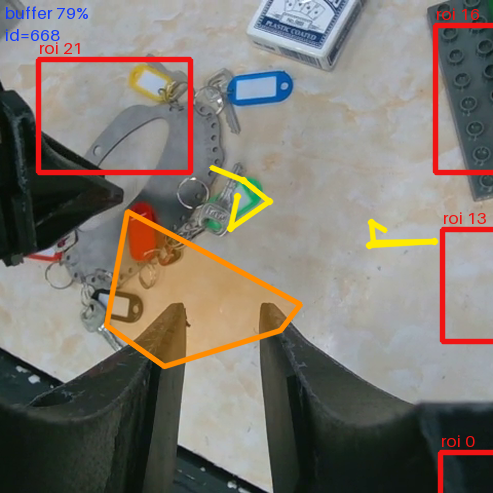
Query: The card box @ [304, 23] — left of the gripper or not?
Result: no
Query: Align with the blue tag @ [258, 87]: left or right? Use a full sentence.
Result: To reach the blue tag @ [258, 87], the hand has to go right.
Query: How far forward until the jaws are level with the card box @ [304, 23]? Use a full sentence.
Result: The gripper's remaining advance to be level with the card box @ [304, 23] is 227 millimetres.
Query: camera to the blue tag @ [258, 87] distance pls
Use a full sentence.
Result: Measured from the camera, the blue tag @ [258, 87] is 321 millimetres away.
